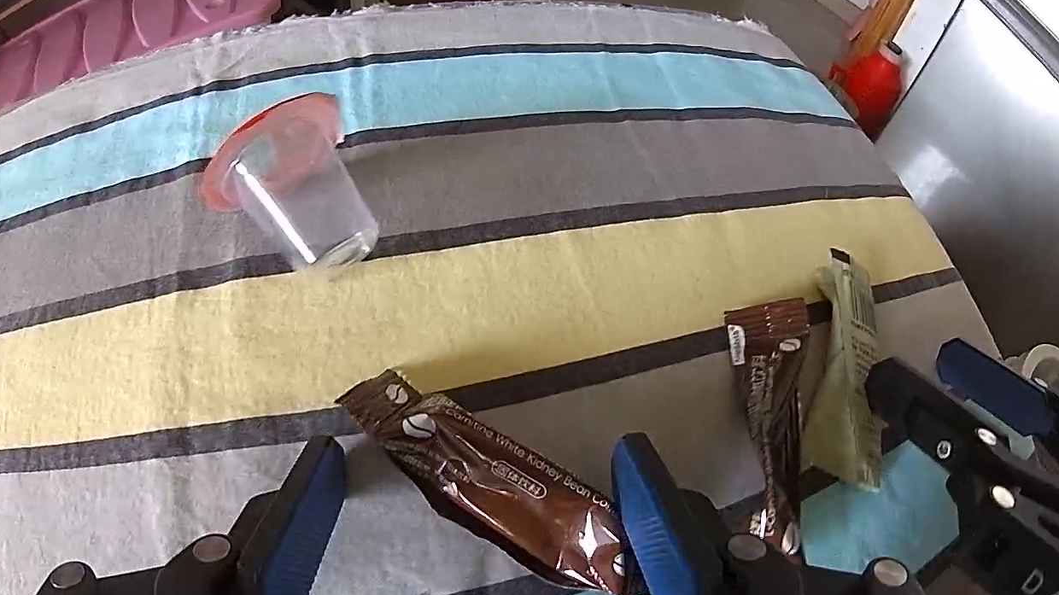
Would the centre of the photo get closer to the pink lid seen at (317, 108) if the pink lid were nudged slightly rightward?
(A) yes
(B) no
A

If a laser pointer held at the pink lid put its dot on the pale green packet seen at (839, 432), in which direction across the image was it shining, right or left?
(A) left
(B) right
B

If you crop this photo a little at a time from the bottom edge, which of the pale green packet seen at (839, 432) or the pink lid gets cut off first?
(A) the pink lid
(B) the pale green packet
B

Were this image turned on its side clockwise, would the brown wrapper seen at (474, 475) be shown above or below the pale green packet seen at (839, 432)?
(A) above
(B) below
A

